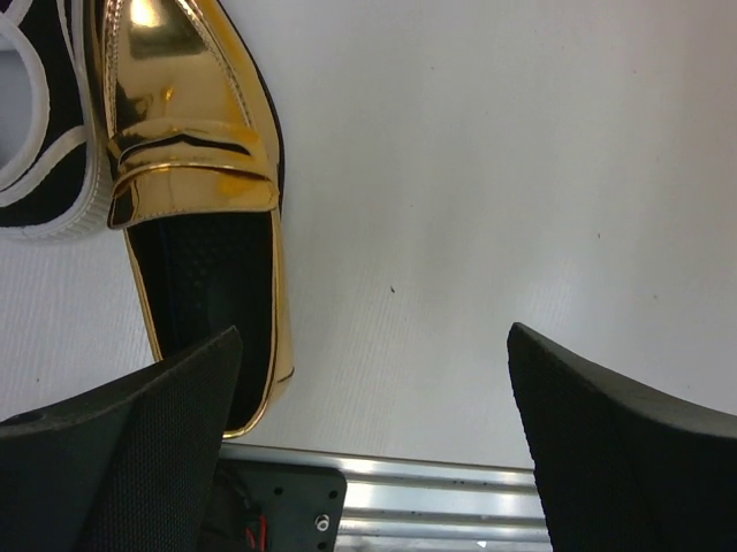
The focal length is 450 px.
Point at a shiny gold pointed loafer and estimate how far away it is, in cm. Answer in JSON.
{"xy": [188, 120], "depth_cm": 22.7}
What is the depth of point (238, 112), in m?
0.243
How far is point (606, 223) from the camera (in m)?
0.373
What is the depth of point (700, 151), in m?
0.388
